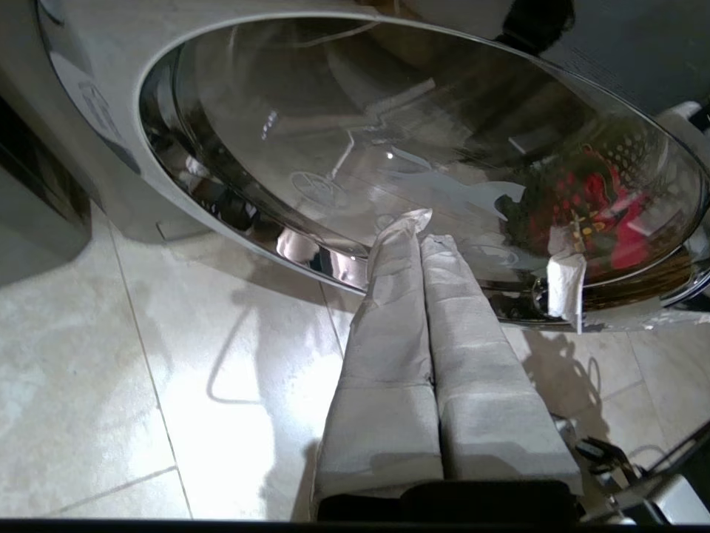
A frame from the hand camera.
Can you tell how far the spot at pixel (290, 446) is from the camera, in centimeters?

92.1

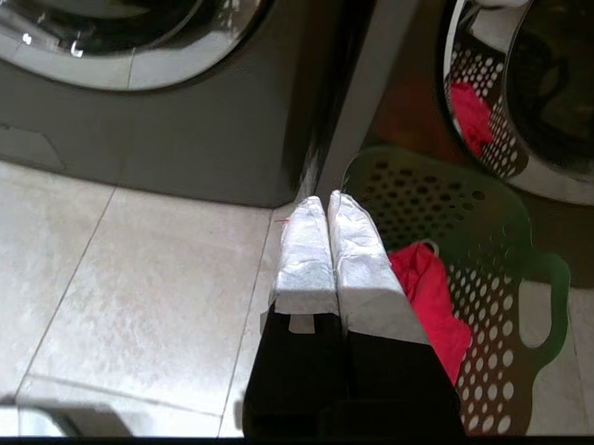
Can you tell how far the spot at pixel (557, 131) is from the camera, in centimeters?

54.4

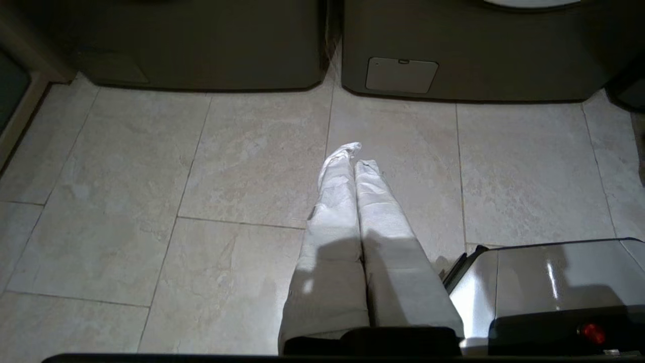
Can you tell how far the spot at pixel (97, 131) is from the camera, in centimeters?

94.6

